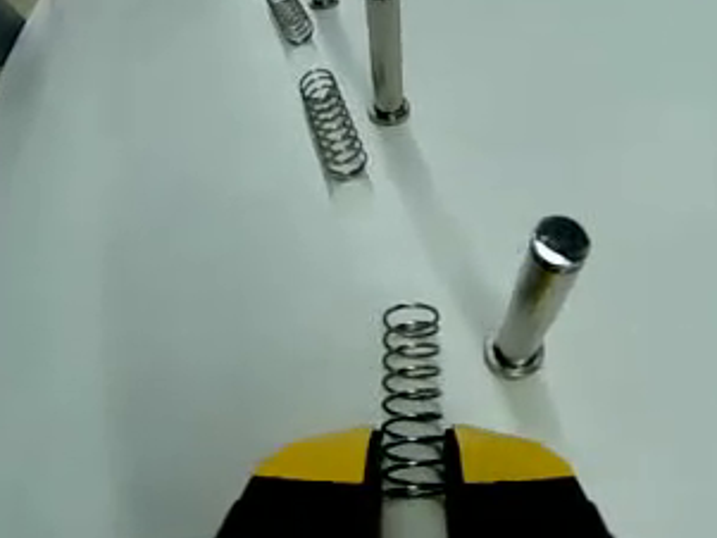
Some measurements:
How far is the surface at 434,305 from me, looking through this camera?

Judging by eye, the surface at 434,305 is 14.8 cm from the camera.

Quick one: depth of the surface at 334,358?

Measured from the camera, the surface at 334,358 is 14.3 cm away.

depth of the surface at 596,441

Relative to the camera, the surface at 596,441 sits at a depth of 12.0 cm.

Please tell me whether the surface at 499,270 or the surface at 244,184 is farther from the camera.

Comparing how far the surface at 499,270 and the surface at 244,184 are from the camera, the farther is the surface at 244,184.

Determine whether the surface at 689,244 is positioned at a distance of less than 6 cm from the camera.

no

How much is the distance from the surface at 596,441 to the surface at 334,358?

The distance from the surface at 596,441 to the surface at 334,358 is 7.7 cm.

